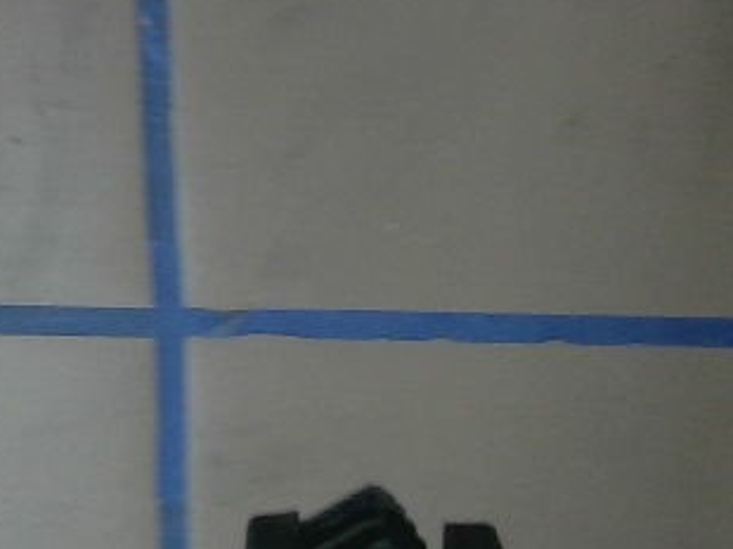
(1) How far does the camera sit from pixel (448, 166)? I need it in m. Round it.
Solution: approx. 0.33 metres
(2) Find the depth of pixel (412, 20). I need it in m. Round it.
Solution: approx. 0.32 metres
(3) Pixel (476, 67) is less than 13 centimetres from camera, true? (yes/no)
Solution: no
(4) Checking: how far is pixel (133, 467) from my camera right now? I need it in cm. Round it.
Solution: approx. 36 centimetres
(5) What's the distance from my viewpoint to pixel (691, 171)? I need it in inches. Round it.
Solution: approx. 13 inches
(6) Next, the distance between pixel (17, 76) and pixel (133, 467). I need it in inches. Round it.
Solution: approx. 5 inches
